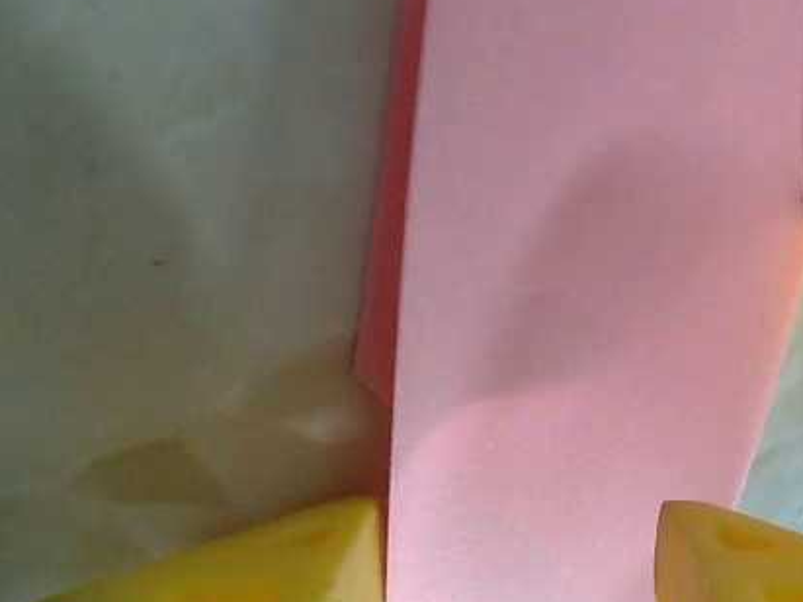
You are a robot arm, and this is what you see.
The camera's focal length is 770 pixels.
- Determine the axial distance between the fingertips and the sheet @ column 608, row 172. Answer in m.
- Approx. 0.027 m.
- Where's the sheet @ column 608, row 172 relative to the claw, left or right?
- Right.
